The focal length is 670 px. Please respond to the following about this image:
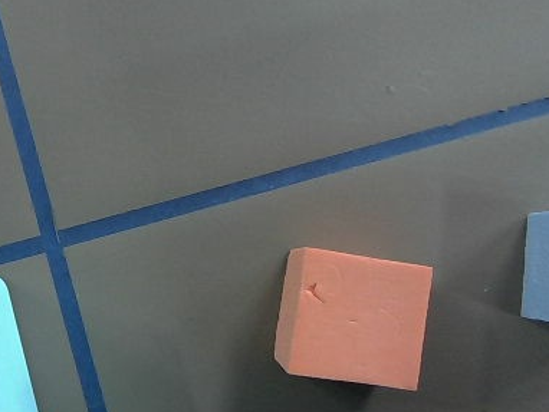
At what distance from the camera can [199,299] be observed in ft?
1.202

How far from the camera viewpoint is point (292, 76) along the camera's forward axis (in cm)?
38.3

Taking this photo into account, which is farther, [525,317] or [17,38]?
[525,317]

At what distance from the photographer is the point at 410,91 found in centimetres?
39.2

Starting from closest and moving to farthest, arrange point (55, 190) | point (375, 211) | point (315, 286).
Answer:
1. point (315, 286)
2. point (55, 190)
3. point (375, 211)

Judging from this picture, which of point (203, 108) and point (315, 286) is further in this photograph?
point (203, 108)

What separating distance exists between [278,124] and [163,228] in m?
0.088

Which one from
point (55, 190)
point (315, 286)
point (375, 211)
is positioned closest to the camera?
point (315, 286)

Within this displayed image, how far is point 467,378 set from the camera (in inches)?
15.13

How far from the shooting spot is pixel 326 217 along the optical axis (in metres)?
0.380

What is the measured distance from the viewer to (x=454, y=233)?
1.278ft

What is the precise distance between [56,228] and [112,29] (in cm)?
11.6

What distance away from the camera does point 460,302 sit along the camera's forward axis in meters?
0.387

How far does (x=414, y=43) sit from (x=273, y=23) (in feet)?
0.269

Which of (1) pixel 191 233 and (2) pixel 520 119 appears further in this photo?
(2) pixel 520 119

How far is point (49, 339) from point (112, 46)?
6.52 inches

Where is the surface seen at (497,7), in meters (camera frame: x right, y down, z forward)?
(0.129, -0.115, 0.404)

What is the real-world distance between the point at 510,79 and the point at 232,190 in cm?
17.4

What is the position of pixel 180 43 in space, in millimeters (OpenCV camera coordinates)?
(-53, -91, 376)

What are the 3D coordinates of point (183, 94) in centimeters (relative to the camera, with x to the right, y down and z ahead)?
(-5.1, -6.3, 37.4)

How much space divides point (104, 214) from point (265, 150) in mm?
97

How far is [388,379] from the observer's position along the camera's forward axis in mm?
317

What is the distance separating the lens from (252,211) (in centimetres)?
37.4
